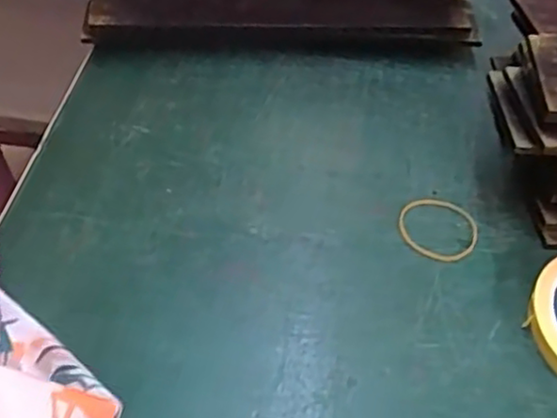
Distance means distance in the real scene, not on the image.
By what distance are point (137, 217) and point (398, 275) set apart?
0.474 feet

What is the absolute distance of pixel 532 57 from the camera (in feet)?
1.175

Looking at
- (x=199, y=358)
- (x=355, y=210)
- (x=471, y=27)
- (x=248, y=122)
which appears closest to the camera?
(x=199, y=358)

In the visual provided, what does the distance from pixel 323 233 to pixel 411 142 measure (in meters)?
0.102

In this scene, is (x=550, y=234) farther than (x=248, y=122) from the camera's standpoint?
No

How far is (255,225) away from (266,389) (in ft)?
0.327

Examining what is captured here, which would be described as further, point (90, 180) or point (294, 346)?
point (90, 180)

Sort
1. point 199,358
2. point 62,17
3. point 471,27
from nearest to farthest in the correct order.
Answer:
1. point 199,358
2. point 471,27
3. point 62,17

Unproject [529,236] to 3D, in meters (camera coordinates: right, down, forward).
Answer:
(0.144, 0.016, 0.383)

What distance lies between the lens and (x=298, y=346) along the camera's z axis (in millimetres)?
322

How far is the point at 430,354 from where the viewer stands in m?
0.322

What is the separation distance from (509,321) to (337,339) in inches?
3.51

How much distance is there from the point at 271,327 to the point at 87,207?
0.412ft

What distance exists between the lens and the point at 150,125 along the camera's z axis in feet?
1.393

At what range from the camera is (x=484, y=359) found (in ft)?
1.059

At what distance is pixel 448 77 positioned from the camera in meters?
0.488

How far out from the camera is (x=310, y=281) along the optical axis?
352mm

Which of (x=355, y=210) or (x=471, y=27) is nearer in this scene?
(x=355, y=210)

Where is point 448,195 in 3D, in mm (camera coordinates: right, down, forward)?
(102, -8, 401)

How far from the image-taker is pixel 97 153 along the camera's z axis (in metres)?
0.405

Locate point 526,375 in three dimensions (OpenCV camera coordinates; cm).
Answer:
(11.8, 7.9, 31.7)

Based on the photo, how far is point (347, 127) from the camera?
17.28 inches

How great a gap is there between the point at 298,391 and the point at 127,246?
0.391 feet
